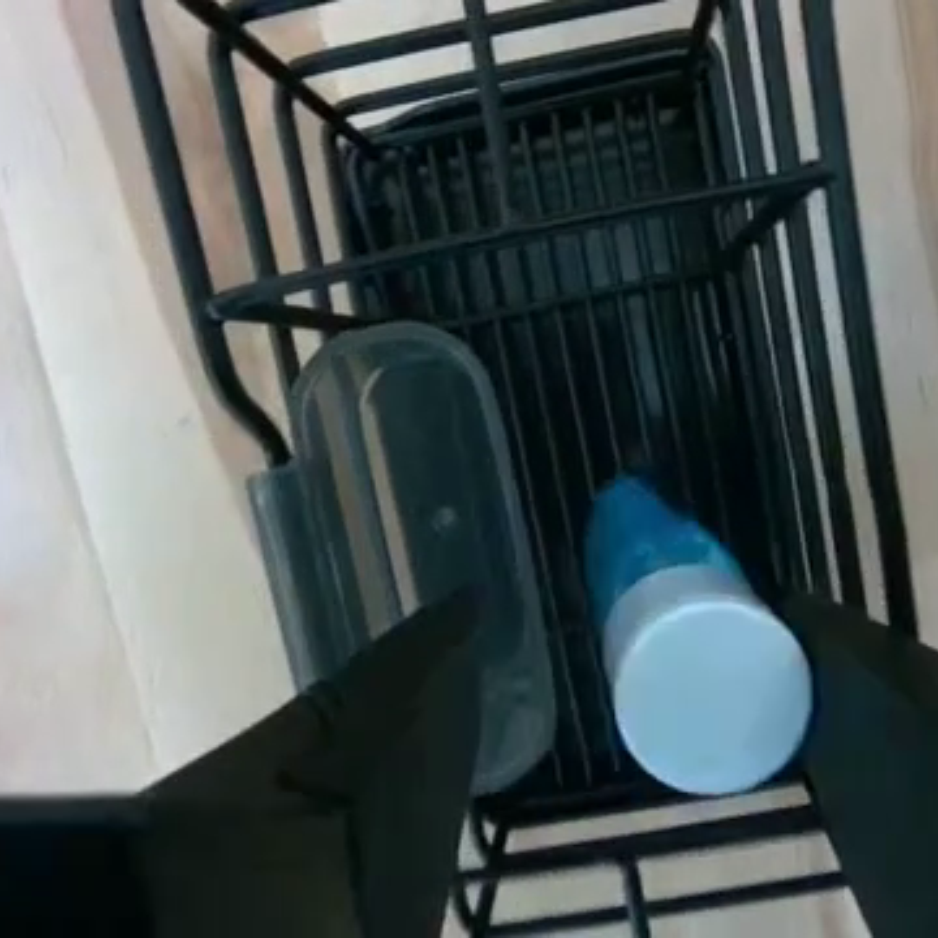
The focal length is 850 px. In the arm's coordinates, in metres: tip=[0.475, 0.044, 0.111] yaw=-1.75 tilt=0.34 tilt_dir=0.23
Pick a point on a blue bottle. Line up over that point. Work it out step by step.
Blue bottle: pixel (689, 663)
Where the gripper would land: (637, 623)
Error right in the image ≈ 0.006 m
Error up in the image ≈ 0.000 m
Image right, in the arm's axes = (cos(yaw), sin(yaw)) = (cos(-1.75), sin(-1.75)) = (-0.178, -0.984)
Image up, in the arm's axes = (-sin(yaw), cos(yaw)) = (0.984, -0.178)
Move = error right × image right + error up × image up = 0.006 × (-0.178, -0.984) + 0.000 × (0.984, -0.178) = (-0.001, -0.006) m
New position = tip + move = (0.475, 0.044) + (-0.001, -0.006) = (0.474, 0.038) m
Distance to move = √((-0.001)² + (-0.006)²) = 0.006 m
Lined up to begin with (within 0.02 m)? 0.006 < 0.02, so yes
